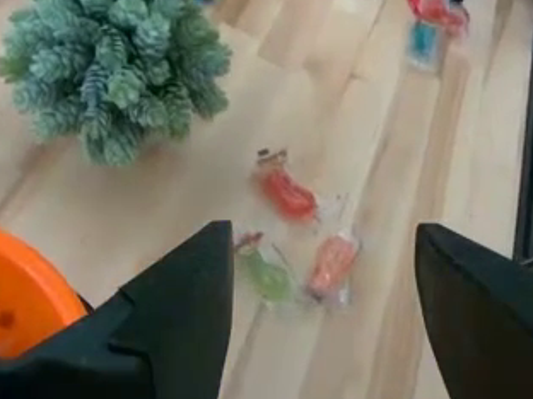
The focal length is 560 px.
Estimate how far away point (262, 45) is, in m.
0.518
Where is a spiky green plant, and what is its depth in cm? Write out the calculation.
Pixel: (113, 58)
Edges: (13, 94), (198, 7)
Apparent span = √((198 - 13)² + (94 - 7)²) = 204 px
True span ≈ 12.3 cm
Depth = focal length × true span / apparent span = 560 × 12.3 / 204 = 33.8 cm
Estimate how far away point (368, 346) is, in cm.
39.3
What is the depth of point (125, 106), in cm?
31.0
